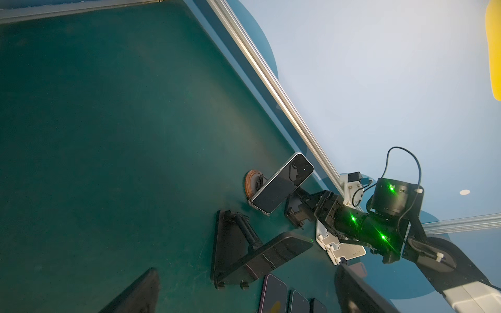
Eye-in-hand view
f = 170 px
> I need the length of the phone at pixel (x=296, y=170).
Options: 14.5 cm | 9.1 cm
14.5 cm
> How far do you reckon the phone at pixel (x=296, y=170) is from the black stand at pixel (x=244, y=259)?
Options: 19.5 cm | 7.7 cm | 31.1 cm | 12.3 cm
19.5 cm
